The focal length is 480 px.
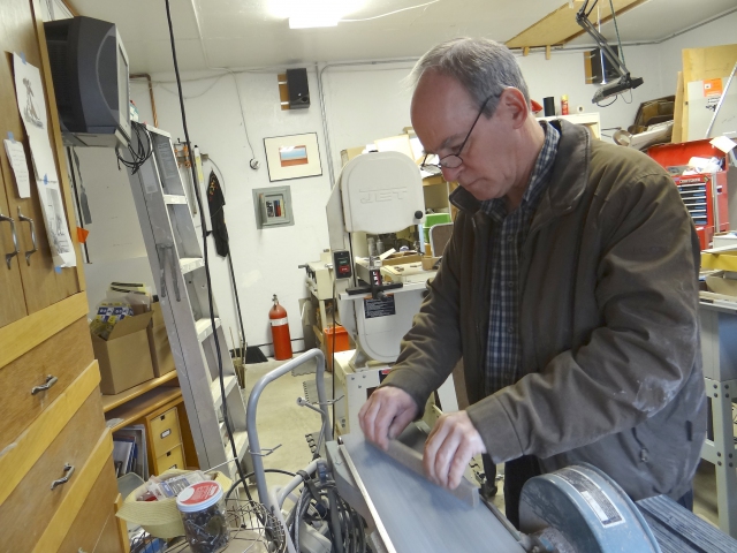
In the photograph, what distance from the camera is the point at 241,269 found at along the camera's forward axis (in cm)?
446

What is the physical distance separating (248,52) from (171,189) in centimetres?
208

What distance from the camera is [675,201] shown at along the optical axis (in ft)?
2.55

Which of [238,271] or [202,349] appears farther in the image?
[238,271]

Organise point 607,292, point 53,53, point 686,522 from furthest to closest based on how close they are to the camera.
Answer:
point 53,53 > point 607,292 > point 686,522

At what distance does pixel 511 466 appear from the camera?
1125mm

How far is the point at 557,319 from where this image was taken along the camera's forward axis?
2.86ft

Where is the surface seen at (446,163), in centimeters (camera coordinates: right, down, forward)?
(17, -24, 102)

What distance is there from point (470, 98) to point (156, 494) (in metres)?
1.31

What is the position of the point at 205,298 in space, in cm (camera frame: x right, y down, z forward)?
(-82, 11, 241)

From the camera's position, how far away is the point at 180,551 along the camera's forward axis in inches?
47.9

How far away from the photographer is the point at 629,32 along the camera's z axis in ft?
15.0

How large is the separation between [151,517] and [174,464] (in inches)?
42.0

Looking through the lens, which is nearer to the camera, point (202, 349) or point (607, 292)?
point (607, 292)

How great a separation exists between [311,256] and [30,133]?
359cm

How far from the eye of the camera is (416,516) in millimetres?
695

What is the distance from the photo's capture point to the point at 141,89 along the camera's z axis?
4070 mm

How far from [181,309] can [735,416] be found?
301 centimetres

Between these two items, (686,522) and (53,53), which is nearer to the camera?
(686,522)

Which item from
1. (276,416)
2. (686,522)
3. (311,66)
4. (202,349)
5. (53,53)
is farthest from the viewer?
(311,66)

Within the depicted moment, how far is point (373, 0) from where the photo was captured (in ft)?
10.3

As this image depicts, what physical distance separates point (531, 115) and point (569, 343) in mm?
461

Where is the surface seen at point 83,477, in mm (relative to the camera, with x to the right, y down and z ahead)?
(-609, 430, 1028)
